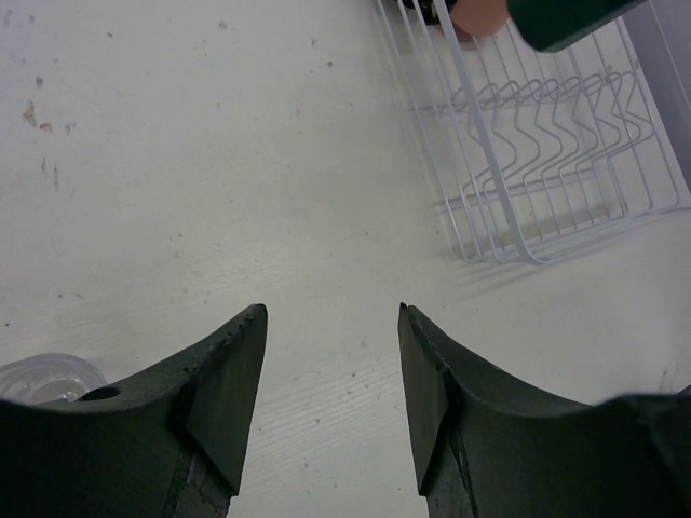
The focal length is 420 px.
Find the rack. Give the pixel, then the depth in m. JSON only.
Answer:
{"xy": [540, 162], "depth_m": 0.529}

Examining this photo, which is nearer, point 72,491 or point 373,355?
point 72,491

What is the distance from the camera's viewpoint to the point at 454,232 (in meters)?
0.46

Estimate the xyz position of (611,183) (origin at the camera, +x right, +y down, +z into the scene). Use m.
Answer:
(0.358, -0.108, 0.575)

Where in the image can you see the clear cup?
(43, 378)

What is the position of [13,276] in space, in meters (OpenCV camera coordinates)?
(-0.242, 0.010, 0.298)

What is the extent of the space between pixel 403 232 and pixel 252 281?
160mm

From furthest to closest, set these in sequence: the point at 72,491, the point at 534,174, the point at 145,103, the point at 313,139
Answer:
the point at 534,174 → the point at 313,139 → the point at 145,103 → the point at 72,491

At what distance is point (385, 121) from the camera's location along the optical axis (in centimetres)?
44.6

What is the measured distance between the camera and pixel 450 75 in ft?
1.62

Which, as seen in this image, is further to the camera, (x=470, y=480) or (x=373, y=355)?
(x=373, y=355)

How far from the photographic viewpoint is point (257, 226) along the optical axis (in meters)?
0.37

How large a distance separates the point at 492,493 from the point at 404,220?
1.247ft

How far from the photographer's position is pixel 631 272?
0.56 meters

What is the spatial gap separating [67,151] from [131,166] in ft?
0.15

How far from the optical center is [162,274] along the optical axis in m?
0.34

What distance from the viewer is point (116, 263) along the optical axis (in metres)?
0.32

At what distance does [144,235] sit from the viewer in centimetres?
33.6

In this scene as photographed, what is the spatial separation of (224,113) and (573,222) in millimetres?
435
